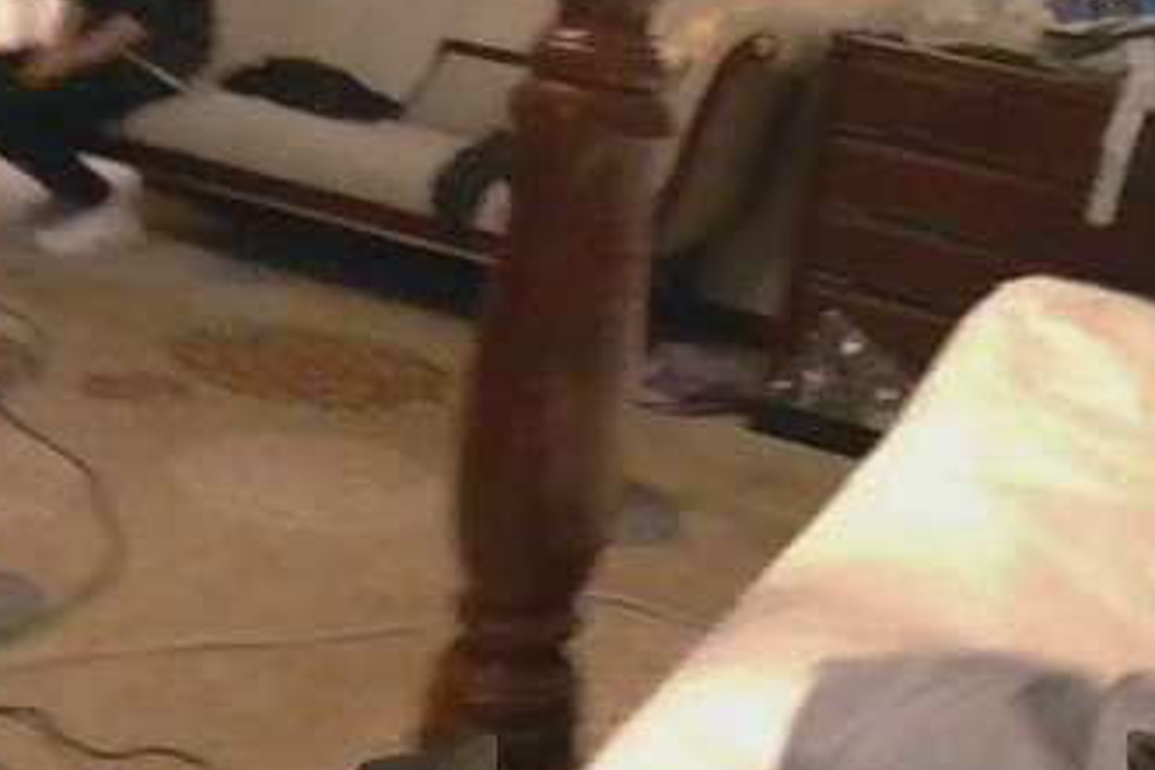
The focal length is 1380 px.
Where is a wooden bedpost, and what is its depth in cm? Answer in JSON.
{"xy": [572, 187], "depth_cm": 72.6}
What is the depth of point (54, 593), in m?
1.81
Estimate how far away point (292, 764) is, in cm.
155.7
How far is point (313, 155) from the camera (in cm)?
337.4
